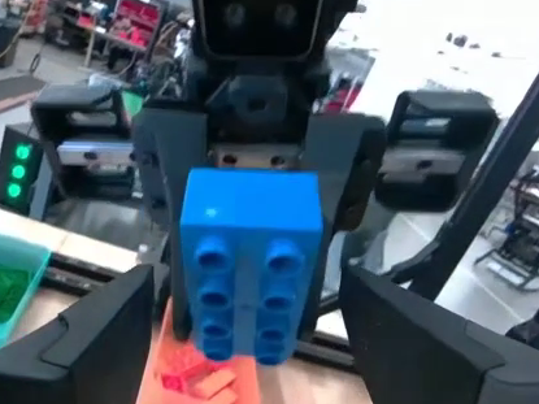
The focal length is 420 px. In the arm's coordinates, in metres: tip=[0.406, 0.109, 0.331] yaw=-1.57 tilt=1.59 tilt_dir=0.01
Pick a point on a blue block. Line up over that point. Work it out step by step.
Blue block: at (250, 264)
Where the gripper would land: (255, 286)
Gap right in the picture ≈ -0.005 m
Gap up in the picture ≈ -0.004 m
Picture right, in the arm's axes = (cos(yaw), sin(yaw)) = (cos(-1.57), sin(-1.57)) = (0.001, -1.000)
Picture up, in the arm's axes = (-sin(yaw), cos(yaw)) = (1.000, 0.001)
Move = gap right × picture right + gap up × picture up = -0.005 × (0.001, -1.000) + (-0.004) × (1.000, 0.001) = (-0.004, 0.005) m
Goal = tip + move = (0.406, 0.109) + (-0.004, 0.005) = (0.402, 0.114) m
Distance to move = √((-0.004)² + 0.005²) = 0.006 m
Already lined up (within 0.02 m)? 0.006 < 0.02, so yes
